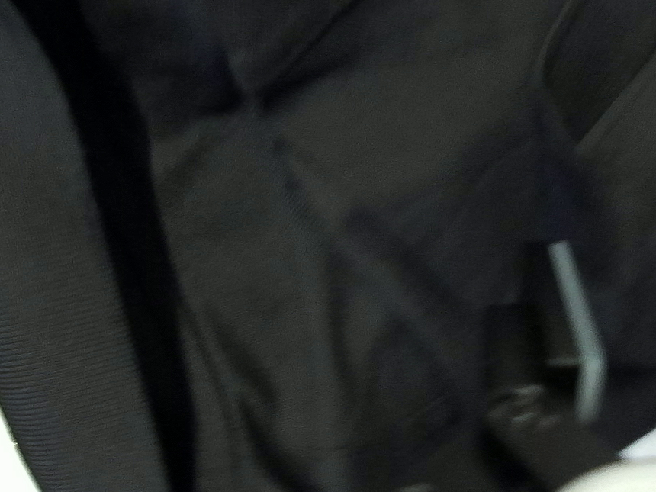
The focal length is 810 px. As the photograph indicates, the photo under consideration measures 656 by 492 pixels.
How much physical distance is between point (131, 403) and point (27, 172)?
0.054 meters

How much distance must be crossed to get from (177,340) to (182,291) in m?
0.013

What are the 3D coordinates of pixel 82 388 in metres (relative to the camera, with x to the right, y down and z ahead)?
(-0.053, 0.031, 0.183)

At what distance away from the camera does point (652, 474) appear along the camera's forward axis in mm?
72

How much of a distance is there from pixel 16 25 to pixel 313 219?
0.071m

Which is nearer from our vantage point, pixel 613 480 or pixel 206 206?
pixel 613 480

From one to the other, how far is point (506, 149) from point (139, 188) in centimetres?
9.0

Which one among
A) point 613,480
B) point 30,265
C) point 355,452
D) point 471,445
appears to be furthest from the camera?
point 355,452

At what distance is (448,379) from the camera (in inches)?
7.70

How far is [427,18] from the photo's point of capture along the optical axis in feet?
0.639

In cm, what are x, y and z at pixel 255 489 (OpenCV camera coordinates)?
(-1.7, 6.0, 20.0)

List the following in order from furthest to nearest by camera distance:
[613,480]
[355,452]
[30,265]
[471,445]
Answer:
1. [355,452]
2. [30,265]
3. [471,445]
4. [613,480]

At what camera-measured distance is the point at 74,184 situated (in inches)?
6.83

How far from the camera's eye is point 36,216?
0.174m

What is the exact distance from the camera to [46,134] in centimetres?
17.0

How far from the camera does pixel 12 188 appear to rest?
0.172 meters

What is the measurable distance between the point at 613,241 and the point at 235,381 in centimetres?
10.4

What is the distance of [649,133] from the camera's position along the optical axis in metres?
0.203

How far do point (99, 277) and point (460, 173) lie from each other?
3.30 inches

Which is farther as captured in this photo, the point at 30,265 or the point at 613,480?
the point at 30,265

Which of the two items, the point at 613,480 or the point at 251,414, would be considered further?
the point at 251,414

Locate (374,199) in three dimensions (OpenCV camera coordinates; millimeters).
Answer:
(11, -11, 185)

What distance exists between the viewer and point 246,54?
0.181 metres
